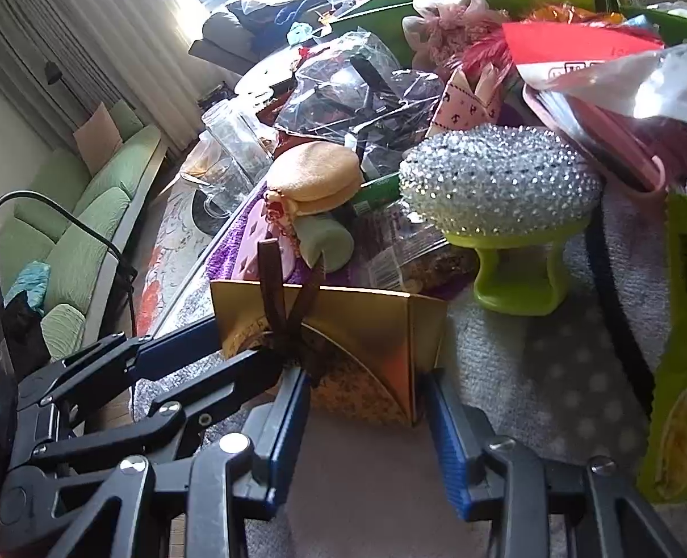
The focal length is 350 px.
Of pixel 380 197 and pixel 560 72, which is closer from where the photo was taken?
pixel 560 72

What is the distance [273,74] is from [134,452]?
45.36 inches

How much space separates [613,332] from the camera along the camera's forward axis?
10.3cm

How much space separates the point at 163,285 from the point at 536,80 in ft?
4.760

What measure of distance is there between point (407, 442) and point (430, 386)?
0.111 feet

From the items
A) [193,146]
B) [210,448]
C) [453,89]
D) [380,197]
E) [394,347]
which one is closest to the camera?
[210,448]

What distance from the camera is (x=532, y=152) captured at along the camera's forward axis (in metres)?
0.087

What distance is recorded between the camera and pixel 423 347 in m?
0.109

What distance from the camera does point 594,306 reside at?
112 millimetres

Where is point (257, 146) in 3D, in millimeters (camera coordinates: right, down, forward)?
(-181, -275, 674)

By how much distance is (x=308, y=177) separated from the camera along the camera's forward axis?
17.3cm

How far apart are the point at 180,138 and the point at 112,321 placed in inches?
60.95

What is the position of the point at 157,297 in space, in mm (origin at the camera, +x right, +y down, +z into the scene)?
(-752, 70, 1265)

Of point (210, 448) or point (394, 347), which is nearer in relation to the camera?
point (210, 448)

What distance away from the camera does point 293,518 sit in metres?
0.119

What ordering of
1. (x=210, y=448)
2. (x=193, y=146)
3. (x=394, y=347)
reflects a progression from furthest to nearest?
(x=193, y=146) > (x=394, y=347) > (x=210, y=448)

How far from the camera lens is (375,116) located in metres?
0.204

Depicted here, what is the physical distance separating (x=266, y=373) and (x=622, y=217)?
173 millimetres

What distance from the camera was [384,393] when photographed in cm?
11.2

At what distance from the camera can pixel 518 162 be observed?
3.44 inches

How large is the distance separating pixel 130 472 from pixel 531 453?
0.306 ft

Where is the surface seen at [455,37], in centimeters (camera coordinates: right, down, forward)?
(8.1, -18.7, 21.0)

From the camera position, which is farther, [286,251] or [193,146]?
[193,146]
